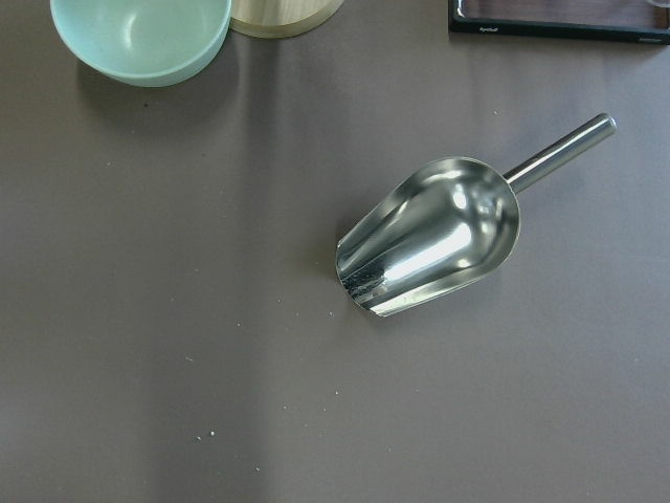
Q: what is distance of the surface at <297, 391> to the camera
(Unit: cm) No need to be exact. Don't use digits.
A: Thirty-nine centimetres.
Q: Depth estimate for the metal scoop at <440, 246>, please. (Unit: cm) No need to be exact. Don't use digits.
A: Thirty-eight centimetres.
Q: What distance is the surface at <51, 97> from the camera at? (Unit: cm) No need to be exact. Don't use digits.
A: Forty-one centimetres.
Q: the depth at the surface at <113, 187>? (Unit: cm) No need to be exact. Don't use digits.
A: Forty centimetres.
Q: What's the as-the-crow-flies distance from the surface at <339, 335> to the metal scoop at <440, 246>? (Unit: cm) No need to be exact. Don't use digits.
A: Eleven centimetres.
